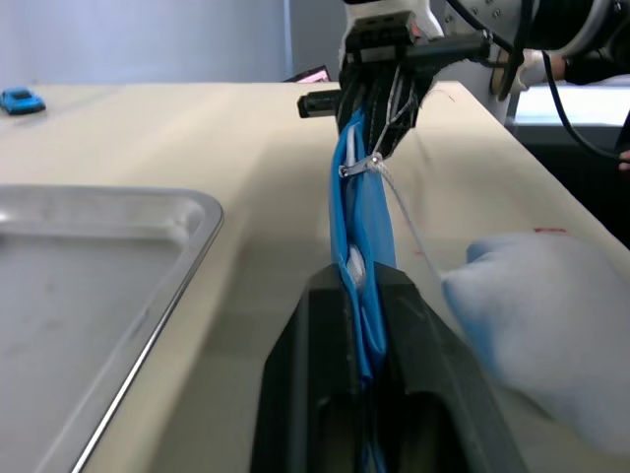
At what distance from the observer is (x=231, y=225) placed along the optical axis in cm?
26.4

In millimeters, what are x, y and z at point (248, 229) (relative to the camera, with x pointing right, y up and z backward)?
(-46, 5, -258)

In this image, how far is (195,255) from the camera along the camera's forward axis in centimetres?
21.0

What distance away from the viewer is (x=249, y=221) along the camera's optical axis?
0.27m

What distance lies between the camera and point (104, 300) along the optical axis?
206 mm

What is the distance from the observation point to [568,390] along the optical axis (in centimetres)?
12.0

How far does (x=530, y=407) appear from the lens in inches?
5.62

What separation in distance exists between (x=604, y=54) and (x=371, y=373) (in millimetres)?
340

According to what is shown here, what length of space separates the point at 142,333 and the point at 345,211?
4.40 inches

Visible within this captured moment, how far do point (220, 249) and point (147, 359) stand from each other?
8.5cm

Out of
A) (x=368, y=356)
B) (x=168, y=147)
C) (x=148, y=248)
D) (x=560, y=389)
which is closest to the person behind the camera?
(x=368, y=356)

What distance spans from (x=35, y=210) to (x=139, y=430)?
0.21 metres

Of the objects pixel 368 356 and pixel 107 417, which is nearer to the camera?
pixel 368 356

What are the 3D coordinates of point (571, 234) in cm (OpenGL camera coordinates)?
(16.4, 0.2, -24.7)

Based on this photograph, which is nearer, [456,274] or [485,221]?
[456,274]

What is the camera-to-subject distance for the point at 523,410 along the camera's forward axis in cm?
14.2

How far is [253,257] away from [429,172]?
183mm

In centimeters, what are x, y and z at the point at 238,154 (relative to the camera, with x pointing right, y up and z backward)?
(-7.8, 8.2, -38.2)

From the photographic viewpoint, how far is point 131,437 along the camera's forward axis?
138mm

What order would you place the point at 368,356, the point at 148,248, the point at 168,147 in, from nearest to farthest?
the point at 368,356, the point at 148,248, the point at 168,147

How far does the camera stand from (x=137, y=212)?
0.26 metres

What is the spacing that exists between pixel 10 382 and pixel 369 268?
17.4cm

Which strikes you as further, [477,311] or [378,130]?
[378,130]
